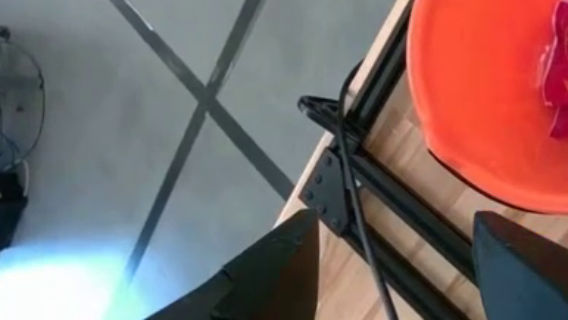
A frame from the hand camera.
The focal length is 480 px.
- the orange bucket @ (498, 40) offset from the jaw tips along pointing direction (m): 0.225
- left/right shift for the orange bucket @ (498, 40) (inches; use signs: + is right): 3.3
